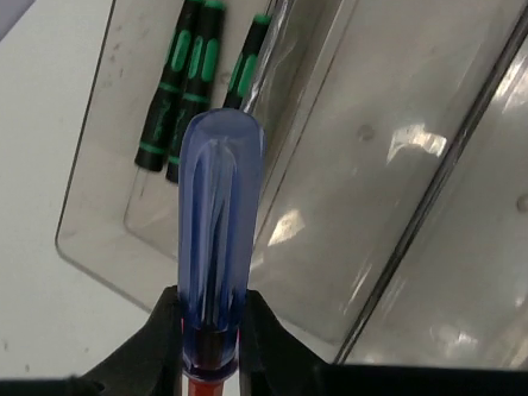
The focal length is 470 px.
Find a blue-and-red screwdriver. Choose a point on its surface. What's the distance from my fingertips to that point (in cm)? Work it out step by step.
Where the fingertips would meet: pixel (210, 301), depth ≈ 14.9 cm
Blue-and-red screwdriver: pixel (222, 148), depth ≈ 10.6 cm
Ahead = object depth − fingertip depth = 10.6 − 14.9 = -4.3 cm
Right of the fingertips ≈ 0.3 cm
Down from the fingertips ≈ -4.1 cm
Straight-line distance = √(ahead² + right² + down²) = √((-4.3)² + 0.3² + (-4.1)²) = 5.9 cm
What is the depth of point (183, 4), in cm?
24.8
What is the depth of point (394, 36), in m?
0.218
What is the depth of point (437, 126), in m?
0.218
